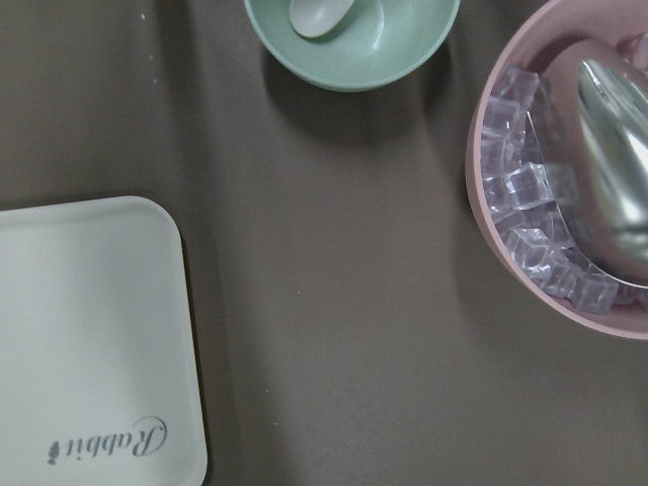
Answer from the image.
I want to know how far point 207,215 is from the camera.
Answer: 13 inches
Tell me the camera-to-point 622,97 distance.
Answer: 11 inches
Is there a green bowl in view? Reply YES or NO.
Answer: YES
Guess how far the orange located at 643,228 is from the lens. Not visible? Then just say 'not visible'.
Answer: not visible
